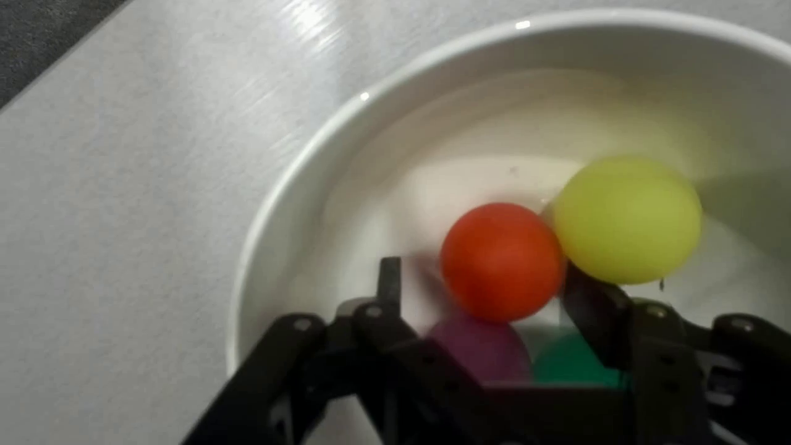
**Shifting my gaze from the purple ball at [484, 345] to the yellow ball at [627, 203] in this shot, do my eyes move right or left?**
right

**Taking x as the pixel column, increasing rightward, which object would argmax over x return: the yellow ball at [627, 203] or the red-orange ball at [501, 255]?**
the yellow ball

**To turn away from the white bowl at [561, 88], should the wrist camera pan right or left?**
left

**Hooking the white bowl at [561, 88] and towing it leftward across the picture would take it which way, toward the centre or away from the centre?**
toward the centre

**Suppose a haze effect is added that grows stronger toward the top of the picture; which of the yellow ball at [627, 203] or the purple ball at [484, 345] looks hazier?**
the yellow ball

